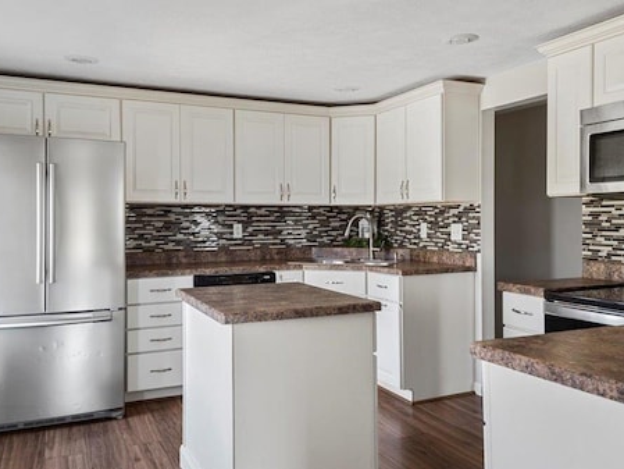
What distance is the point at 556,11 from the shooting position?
269 centimetres

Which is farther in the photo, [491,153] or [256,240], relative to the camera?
[256,240]

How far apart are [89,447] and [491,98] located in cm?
331

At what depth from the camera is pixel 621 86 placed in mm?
2700

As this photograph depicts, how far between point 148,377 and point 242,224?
4.89 ft

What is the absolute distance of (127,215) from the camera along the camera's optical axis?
4518 millimetres

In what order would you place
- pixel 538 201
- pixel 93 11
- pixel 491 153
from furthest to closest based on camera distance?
pixel 538 201
pixel 491 153
pixel 93 11

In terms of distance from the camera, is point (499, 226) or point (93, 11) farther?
point (499, 226)

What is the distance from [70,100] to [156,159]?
27.0 inches

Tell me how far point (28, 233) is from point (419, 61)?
2548 millimetres

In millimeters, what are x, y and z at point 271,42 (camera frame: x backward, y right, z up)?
(-3214, -222, 1064)

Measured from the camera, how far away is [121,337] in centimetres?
375

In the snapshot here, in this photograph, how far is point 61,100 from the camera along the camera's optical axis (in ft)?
13.2

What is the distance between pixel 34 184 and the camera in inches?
136

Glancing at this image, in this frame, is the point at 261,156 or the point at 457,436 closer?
the point at 457,436

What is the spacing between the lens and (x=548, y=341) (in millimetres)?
1445

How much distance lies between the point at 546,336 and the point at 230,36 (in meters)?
2.33

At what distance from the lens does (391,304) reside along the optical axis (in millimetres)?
3954

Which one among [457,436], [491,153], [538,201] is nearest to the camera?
[457,436]

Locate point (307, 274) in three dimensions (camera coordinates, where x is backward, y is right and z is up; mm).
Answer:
(-4405, -29, -303)

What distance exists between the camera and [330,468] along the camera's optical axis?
2333 millimetres

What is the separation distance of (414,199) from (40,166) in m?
2.48

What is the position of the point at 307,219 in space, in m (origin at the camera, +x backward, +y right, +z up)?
(-5.20, -0.03, 0.14)
